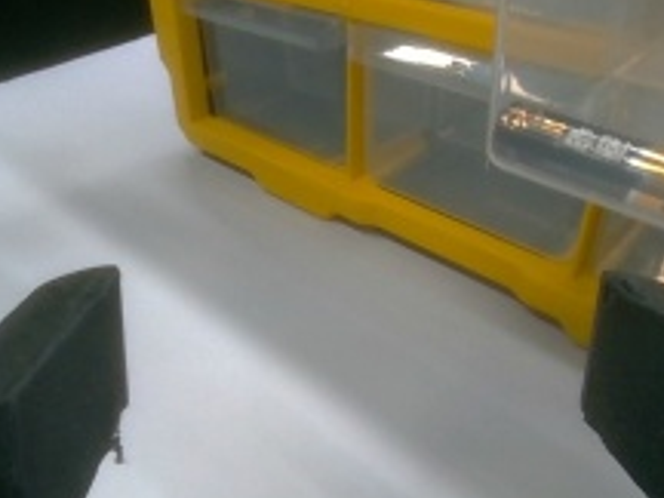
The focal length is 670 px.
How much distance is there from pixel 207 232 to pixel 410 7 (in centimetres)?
15.4

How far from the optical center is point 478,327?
29.0cm

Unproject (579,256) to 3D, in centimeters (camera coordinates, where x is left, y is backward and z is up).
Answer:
(-9.8, -27.2, -0.3)

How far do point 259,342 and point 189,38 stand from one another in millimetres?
193

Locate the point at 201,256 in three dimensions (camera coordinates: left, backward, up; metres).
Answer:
(0.066, -0.333, -0.004)

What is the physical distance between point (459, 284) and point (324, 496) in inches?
5.07

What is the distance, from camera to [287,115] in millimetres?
364

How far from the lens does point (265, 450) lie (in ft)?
0.781

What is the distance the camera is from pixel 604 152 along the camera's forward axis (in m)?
0.147

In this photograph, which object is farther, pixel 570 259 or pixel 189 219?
pixel 189 219

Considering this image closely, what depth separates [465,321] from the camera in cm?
29.3

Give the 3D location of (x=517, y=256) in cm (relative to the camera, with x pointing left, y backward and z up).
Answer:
(-7.9, -28.9, -0.3)

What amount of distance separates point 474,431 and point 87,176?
10.98 inches

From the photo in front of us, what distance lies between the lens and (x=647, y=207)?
143 mm

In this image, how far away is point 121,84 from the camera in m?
0.517

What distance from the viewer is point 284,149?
14.70 inches

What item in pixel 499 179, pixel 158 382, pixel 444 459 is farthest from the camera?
pixel 499 179

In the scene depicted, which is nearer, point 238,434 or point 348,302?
point 238,434

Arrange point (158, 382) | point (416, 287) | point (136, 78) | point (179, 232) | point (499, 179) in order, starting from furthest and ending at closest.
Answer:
point (136, 78) > point (179, 232) > point (416, 287) > point (499, 179) > point (158, 382)

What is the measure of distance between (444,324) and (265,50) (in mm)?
172

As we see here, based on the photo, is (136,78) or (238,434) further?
(136,78)

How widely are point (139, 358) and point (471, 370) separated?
0.136m

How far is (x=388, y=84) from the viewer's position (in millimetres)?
307
